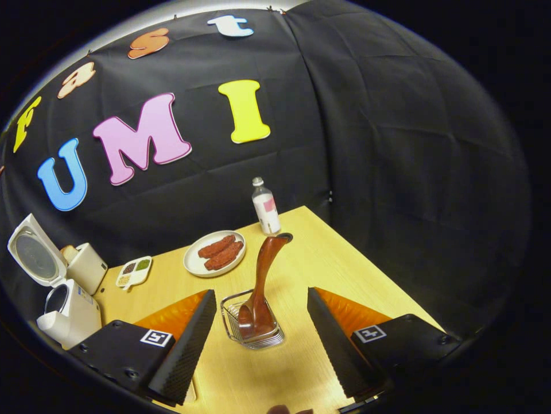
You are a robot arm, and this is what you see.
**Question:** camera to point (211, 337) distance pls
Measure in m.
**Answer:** Approximately 0.251 meters

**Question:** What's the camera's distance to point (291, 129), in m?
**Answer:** Approximately 0.696 meters

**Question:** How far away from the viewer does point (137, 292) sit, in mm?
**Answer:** Approximately 380 millimeters

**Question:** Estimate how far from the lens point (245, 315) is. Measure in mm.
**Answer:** Approximately 214 millimeters

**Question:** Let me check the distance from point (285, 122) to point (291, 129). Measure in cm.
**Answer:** Approximately 4.4 centimeters

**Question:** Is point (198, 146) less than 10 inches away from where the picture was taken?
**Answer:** Nope

